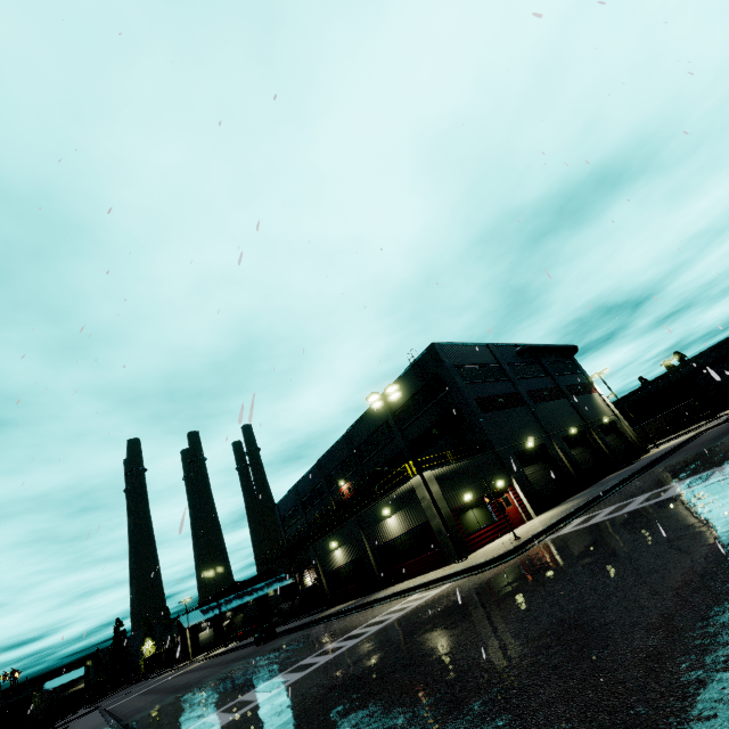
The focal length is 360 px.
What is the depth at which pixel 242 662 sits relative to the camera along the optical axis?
75.5ft

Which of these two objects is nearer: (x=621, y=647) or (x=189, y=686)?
(x=621, y=647)

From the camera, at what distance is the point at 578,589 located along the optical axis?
6.94m

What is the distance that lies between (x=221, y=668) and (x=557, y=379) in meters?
38.8

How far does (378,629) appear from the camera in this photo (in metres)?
12.4

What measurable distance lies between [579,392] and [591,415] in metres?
2.94

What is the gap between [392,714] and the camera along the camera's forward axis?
5277 millimetres

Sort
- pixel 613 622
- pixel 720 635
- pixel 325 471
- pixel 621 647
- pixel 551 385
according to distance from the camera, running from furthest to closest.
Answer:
pixel 325 471
pixel 551 385
pixel 613 622
pixel 621 647
pixel 720 635

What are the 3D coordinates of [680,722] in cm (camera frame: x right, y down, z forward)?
(241, 273, 278)

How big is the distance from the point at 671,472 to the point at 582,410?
2127cm

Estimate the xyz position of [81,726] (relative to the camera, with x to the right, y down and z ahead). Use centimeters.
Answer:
(-2241, 2863, 2886)

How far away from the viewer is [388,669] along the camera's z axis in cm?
749

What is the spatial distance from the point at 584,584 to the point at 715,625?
3.62m

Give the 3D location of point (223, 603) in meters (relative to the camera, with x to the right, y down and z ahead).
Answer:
(-30.54, 51.80, 79.12)

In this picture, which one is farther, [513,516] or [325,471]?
[325,471]

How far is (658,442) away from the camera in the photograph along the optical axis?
58188 millimetres

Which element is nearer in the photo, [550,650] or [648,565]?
[550,650]

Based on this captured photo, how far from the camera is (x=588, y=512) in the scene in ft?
56.6

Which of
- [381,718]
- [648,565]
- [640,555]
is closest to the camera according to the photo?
[381,718]

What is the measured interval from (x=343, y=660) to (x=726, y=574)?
9.48 metres

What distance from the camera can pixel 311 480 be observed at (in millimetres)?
48250

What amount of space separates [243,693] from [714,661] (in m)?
14.5

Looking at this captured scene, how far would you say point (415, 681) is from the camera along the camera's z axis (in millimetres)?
6137
